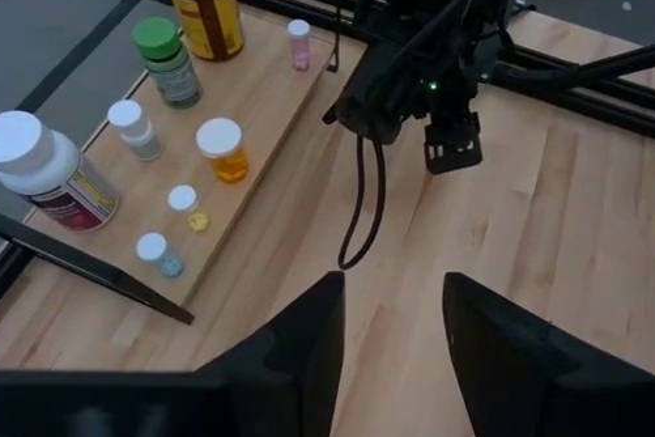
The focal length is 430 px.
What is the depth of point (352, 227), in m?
0.500
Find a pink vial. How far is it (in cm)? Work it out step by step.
Location: (297, 28)
Edge pixels: (298, 20), (298, 69)
Span in pixels = 69 − 20 = 49 px
Real span ≈ 6.3 cm
Depth = focal length × real span ÷ span in pixels = 430 × 6.3 ÷ 49 = 55.3 cm
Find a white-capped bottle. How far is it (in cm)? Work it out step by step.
Location: (126, 114)
Edge pixels: (116, 102), (157, 158)
Span in pixels = √((157 − 116)² + (158 − 102)²) = 69 px
Real span ≈ 7.3 cm
Depth = focal length × real span ÷ span in pixels = 430 × 7.3 ÷ 69 = 45.5 cm
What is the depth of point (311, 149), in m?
0.562
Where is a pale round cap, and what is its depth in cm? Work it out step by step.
Location: (12, 138)
Edge pixels: (13, 111), (13, 173)
Span in pixels = 173 − 111 = 62 px
Real span ≈ 5.3 cm
Depth = focal length × real span ÷ span in pixels = 430 × 5.3 ÷ 62 = 36.8 cm
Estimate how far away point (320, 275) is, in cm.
49.1
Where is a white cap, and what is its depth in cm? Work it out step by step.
Location: (218, 134)
Edge pixels: (196, 138), (241, 138)
Span in pixels = 241 − 196 = 45 px
Real span ≈ 4.5 cm
Depth = focal length × real span ÷ span in pixels = 430 × 4.5 ÷ 45 = 43.0 cm
